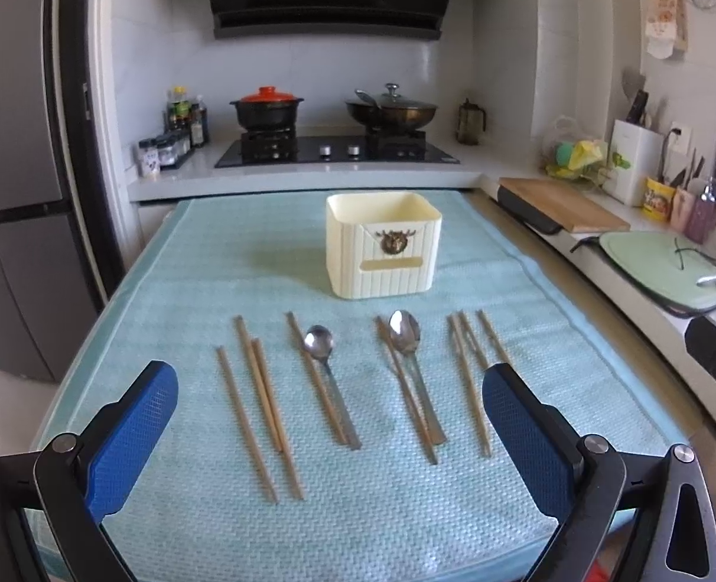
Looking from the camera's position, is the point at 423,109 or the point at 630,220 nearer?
the point at 630,220

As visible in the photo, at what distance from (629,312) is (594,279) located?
10.8 cm

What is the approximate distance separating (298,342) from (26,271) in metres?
1.085

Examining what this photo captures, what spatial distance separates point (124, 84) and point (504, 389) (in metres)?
1.108

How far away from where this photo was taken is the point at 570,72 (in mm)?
913

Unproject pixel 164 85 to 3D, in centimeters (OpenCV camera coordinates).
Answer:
(-69.7, -74.2, 103.7)

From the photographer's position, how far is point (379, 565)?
0.235m

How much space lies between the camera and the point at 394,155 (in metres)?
1.096

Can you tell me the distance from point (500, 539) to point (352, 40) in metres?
1.525

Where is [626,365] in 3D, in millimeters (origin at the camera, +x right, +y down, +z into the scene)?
(399, 118, 426)

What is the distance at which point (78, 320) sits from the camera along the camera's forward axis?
965mm

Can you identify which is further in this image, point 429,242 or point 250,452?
point 429,242

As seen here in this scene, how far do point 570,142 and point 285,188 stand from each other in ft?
2.897

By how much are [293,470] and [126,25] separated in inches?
44.39

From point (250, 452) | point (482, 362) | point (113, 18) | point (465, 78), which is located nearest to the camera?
point (250, 452)

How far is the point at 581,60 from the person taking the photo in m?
0.870

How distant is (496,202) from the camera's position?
0.937 metres

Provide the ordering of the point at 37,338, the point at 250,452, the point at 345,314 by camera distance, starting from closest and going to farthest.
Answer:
the point at 250,452 < the point at 345,314 < the point at 37,338

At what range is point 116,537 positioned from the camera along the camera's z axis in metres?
0.214

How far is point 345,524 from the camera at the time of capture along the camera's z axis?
10.47 inches

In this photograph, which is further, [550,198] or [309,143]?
[309,143]

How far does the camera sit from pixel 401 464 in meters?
0.322

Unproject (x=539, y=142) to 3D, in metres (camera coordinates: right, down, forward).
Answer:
(0.615, -0.476, 1.038)
